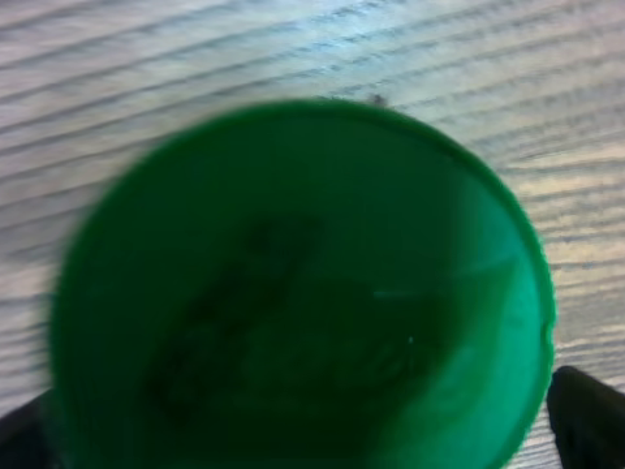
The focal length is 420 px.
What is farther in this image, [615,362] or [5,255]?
[615,362]

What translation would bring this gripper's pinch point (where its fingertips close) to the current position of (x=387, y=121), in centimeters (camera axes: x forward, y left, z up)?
(3.4, -1.5, 6.9)

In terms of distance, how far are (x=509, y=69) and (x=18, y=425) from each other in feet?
0.486

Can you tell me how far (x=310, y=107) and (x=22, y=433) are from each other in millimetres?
101

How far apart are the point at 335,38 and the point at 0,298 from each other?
0.127 meters

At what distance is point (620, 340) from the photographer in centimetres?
15.1

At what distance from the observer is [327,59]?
0.125m

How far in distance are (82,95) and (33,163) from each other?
0.024m

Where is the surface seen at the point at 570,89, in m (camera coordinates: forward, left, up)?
(0.131, -0.085, 0.048)

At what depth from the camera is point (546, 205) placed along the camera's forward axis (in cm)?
13.8

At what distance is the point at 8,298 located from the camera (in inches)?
5.29

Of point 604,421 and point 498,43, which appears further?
point 498,43

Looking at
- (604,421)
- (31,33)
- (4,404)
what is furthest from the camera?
(4,404)

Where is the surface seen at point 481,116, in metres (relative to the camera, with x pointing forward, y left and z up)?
(0.131, -0.054, 0.038)

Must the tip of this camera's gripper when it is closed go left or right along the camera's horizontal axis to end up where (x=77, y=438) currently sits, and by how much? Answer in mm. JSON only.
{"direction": "left", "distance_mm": 52}

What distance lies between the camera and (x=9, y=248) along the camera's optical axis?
0.131 metres

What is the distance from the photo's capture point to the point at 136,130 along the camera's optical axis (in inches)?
4.98

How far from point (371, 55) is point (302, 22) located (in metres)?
0.022

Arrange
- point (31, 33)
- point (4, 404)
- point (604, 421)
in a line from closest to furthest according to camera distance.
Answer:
point (604, 421) < point (31, 33) < point (4, 404)

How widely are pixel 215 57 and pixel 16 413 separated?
0.318ft

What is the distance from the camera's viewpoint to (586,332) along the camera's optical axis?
149 millimetres

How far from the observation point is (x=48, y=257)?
0.132m

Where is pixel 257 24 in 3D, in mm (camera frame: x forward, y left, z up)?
(122, 16, 60)

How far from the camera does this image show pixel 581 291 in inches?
5.73

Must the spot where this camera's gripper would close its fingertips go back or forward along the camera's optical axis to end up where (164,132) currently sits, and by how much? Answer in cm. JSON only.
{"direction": "forward", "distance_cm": 3.2}

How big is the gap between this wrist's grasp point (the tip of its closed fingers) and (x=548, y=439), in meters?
0.115
